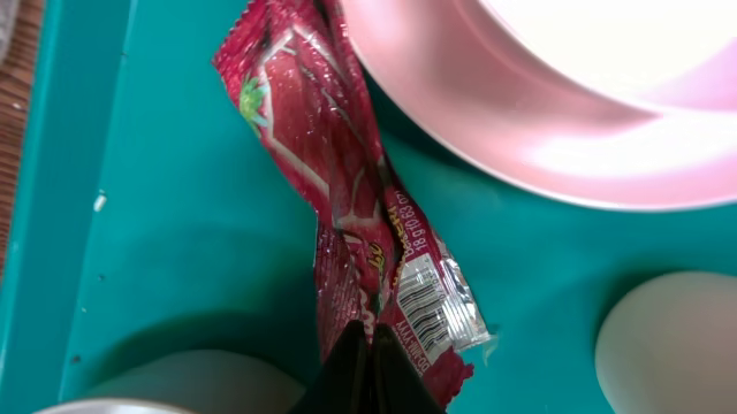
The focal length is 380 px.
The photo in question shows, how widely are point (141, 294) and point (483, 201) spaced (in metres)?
0.128

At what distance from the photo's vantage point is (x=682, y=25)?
4.36 inches

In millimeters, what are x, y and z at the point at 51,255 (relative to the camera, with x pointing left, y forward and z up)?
(110, 128, -16)

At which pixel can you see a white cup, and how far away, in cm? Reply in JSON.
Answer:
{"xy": [679, 345], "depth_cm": 9.1}

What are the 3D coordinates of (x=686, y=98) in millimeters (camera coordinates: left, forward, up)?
(-94, 110, 33)

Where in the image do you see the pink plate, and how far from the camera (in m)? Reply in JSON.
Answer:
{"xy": [554, 115], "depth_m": 0.112}

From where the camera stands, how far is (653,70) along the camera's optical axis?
0.113m

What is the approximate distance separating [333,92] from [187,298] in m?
0.093

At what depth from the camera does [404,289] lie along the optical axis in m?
0.103

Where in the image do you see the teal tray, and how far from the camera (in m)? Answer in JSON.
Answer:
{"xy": [150, 231], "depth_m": 0.134}

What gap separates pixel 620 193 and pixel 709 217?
0.152ft

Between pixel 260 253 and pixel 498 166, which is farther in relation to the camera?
pixel 260 253

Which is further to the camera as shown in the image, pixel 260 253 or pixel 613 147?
pixel 260 253

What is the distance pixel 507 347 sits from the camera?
0.131 metres

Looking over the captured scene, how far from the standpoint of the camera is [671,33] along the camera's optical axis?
0.365 feet

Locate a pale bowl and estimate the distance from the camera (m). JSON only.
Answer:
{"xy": [196, 385], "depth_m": 0.102}

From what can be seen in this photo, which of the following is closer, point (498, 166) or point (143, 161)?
point (498, 166)

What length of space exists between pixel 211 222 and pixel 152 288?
3.4 cm

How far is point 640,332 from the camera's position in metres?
0.105

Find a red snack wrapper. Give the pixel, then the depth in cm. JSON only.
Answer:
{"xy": [346, 207], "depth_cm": 10.1}

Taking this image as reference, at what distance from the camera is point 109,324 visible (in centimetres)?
14.0

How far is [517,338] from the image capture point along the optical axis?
13.0 cm
